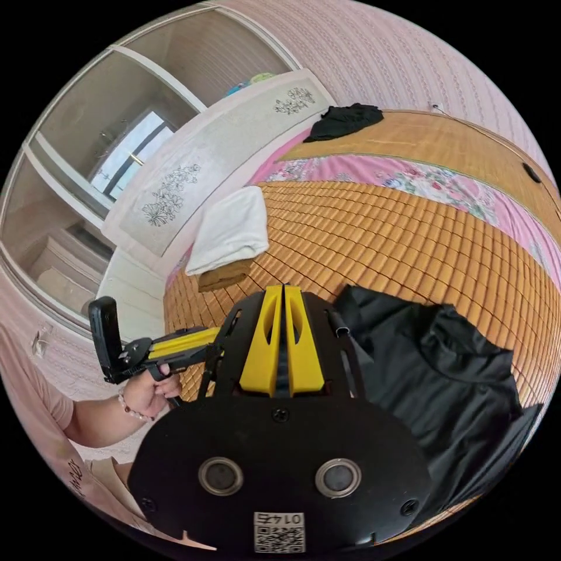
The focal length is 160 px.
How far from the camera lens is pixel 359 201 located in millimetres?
345

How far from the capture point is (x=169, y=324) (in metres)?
0.59

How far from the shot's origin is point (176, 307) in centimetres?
60.9

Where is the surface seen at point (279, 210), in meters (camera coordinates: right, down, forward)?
(-0.003, -0.248, 0.504)

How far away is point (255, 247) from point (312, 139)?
2.817 feet

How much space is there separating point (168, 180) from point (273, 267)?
2.717 feet

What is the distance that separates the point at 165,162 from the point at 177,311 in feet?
2.57

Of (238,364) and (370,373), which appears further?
(370,373)

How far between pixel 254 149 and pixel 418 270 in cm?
104.2

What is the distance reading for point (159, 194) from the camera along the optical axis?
0.66 meters

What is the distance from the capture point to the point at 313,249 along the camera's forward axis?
1.153 feet

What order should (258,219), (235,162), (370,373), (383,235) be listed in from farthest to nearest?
(235,162)
(258,219)
(383,235)
(370,373)

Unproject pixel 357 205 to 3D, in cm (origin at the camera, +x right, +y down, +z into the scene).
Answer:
(18.4, -19.3, 34.1)

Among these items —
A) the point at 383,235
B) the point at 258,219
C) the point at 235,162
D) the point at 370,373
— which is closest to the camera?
the point at 370,373

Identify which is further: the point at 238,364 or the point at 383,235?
the point at 383,235

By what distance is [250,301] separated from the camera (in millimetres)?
99

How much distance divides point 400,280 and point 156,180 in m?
1.10

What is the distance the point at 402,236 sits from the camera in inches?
9.91

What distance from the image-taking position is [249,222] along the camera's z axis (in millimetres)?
414

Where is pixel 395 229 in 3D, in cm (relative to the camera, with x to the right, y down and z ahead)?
(22.7, -11.3, 26.6)

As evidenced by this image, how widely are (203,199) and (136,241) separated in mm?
467

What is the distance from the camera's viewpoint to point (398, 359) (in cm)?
17.8

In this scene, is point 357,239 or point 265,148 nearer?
point 357,239
